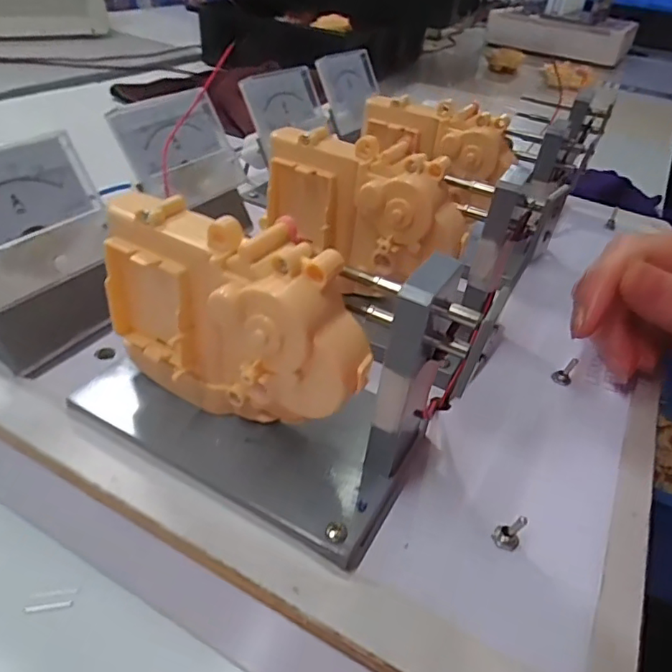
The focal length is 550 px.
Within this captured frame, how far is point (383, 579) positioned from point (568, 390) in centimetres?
13.3

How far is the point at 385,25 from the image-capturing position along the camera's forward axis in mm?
1022

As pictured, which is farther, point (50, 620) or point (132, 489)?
point (50, 620)

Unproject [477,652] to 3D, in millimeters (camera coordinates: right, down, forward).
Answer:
(40, 89, 153)

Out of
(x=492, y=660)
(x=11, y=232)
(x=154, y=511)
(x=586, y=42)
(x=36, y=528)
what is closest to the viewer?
(x=492, y=660)

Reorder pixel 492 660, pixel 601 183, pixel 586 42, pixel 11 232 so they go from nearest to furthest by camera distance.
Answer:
pixel 492 660 → pixel 11 232 → pixel 601 183 → pixel 586 42

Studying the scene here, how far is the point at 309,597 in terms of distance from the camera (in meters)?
0.162

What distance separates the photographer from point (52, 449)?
0.643ft

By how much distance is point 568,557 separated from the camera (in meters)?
0.181

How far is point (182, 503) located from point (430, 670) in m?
0.091

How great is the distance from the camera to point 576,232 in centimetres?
38.9

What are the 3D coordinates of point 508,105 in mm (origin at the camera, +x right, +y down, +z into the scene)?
(322, -430, 1009)

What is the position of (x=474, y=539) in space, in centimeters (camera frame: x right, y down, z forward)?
(4.7, 6.8, 18.3)

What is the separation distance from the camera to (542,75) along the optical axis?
1.115m

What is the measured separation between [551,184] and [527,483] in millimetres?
180

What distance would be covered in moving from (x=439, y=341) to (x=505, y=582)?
80 millimetres

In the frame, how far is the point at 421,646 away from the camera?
154mm

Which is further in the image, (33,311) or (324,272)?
(33,311)

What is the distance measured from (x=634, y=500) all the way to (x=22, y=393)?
0.237 m

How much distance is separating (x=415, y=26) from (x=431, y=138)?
0.871 metres

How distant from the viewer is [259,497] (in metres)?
0.184

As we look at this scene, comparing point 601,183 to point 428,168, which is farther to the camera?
point 601,183

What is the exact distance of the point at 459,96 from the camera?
0.981m
